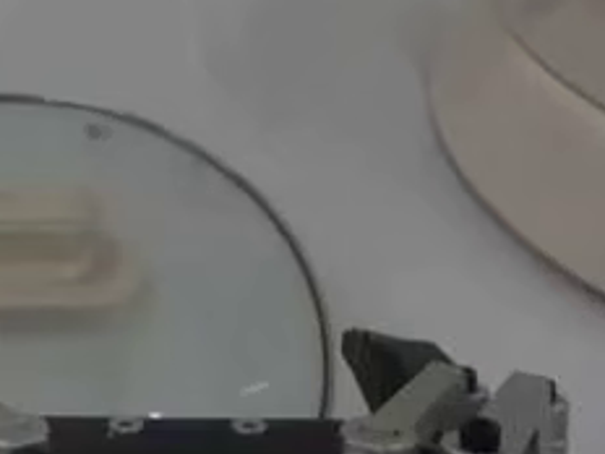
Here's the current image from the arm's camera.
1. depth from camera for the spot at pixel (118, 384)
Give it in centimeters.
34.2 cm or so.
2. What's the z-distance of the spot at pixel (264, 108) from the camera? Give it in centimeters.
48.8 cm.
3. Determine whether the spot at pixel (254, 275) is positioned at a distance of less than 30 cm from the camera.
No
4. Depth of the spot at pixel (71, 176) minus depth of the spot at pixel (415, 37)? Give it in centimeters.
Close to -15.9 cm.
